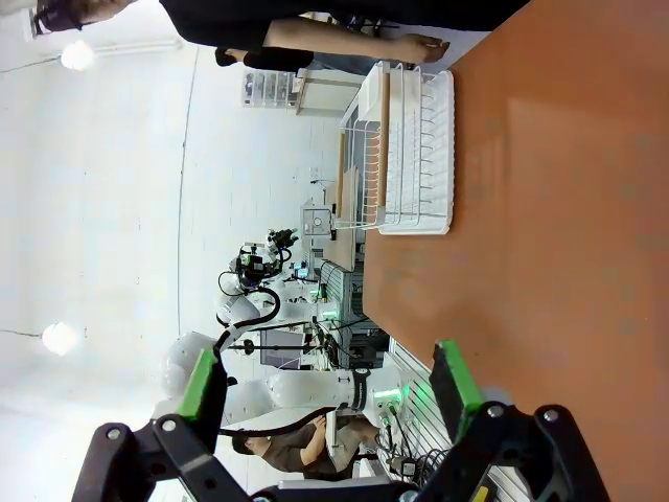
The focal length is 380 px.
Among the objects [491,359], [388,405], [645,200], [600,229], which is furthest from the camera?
[388,405]

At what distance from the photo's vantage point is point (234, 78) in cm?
519.4

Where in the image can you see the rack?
(413, 147)

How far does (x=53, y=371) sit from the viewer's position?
4400 millimetres

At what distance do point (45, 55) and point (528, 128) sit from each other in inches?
266.80

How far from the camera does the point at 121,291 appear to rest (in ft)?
15.792

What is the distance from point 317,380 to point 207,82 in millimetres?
5344

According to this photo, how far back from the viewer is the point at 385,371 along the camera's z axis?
1110mm

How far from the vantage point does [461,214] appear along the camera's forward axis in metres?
0.636

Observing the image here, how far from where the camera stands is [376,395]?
104.4cm

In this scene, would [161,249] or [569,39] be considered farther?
[161,249]

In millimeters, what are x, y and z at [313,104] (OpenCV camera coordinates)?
(-339, -2417, 5612)

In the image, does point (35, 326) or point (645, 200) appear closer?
point (645, 200)

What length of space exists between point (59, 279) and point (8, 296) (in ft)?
3.057

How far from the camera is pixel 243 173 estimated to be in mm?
5386

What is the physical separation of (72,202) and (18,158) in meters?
1.210

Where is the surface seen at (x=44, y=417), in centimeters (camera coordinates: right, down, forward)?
(-374.1, 205.4, 353.0)

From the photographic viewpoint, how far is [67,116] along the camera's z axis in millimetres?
4307
